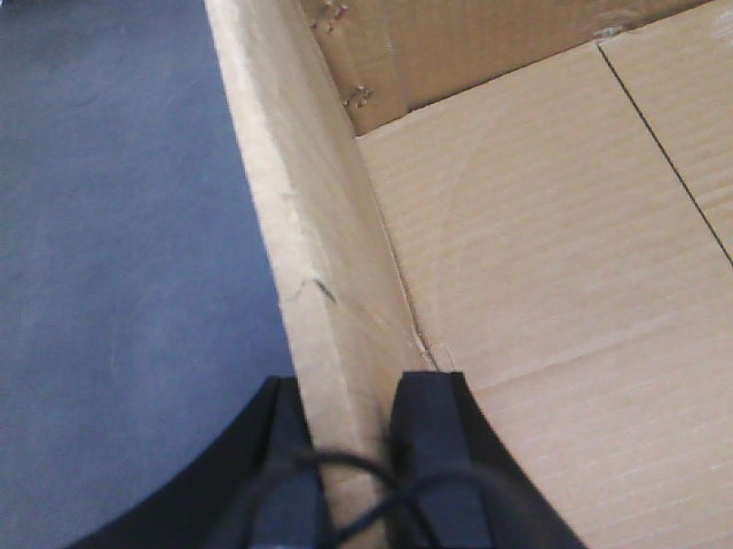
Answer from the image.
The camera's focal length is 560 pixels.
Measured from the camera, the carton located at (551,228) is 294 millimeters away.
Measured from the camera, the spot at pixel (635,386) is 257 millimeters away.
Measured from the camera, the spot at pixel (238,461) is 79 millimeters away.
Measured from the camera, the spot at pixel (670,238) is 279 millimeters away.
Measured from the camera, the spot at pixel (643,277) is 274 millimeters away.
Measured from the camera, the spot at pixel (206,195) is 561 millimeters away.
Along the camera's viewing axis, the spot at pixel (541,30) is 299 millimeters out.
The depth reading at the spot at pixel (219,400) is 464 millimeters.
